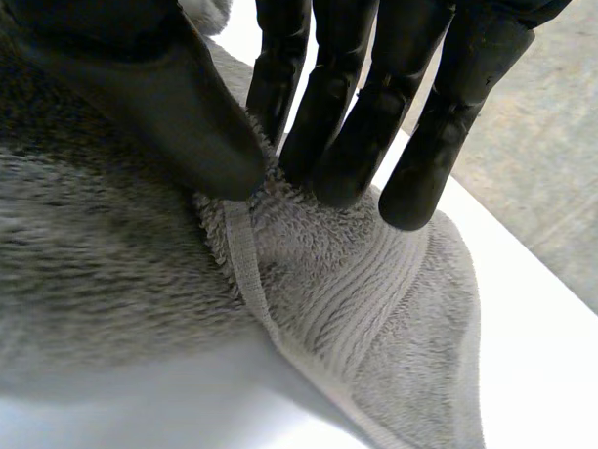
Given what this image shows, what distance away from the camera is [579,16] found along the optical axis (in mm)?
549

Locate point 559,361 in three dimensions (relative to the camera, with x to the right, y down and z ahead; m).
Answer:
(0.231, 0.121, 0.344)

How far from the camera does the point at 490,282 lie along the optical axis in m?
0.39

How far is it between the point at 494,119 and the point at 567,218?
18.8 cm

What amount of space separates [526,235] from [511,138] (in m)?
0.15

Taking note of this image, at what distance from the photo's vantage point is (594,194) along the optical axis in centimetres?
52.1

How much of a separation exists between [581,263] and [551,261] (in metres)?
0.04

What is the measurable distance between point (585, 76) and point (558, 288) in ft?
0.97

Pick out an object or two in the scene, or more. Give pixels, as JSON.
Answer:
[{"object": "hem band", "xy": [245, 258]}]

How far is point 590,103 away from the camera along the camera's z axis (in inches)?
20.90

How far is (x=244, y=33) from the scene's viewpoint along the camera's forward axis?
1.883 ft

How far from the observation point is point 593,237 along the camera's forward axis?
518 millimetres

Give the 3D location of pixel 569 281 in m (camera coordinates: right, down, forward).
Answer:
(0.372, 0.078, 0.534)

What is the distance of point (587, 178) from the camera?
0.53 meters

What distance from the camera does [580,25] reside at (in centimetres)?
54.7
